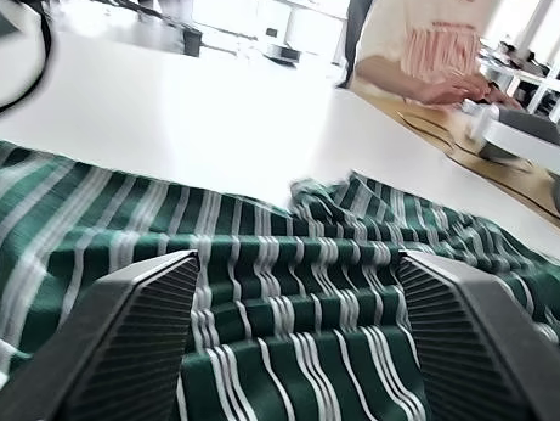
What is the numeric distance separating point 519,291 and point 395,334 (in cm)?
11.2

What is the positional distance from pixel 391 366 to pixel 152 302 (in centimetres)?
13.9

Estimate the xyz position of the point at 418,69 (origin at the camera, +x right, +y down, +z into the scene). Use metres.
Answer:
(0.355, -0.358, 0.954)

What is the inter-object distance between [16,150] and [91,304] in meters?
0.24

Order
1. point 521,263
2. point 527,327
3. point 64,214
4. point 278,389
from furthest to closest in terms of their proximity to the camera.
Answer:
point 521,263, point 64,214, point 278,389, point 527,327

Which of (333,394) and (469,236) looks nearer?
(333,394)

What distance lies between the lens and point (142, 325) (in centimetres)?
7.1

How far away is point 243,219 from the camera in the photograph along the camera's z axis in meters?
0.25

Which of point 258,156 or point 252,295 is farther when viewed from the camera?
point 258,156

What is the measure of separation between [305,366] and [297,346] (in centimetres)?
1.2

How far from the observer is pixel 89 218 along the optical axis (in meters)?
0.22

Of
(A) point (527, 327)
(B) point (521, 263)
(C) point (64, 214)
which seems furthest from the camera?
(B) point (521, 263)

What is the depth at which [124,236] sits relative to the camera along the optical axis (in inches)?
8.06

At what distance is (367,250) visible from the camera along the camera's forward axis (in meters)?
0.24

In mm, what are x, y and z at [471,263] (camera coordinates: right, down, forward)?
(148, 41, 273)

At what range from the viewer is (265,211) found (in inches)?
10.30

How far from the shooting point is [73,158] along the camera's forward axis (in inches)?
11.03

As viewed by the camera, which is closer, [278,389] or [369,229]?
[278,389]

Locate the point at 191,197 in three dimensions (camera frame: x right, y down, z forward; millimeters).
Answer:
(-62, -8, 263)

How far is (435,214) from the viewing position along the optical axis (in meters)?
0.34

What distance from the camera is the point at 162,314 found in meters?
0.08

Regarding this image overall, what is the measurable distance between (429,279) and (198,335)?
0.391 ft

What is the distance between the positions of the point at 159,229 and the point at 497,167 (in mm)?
587
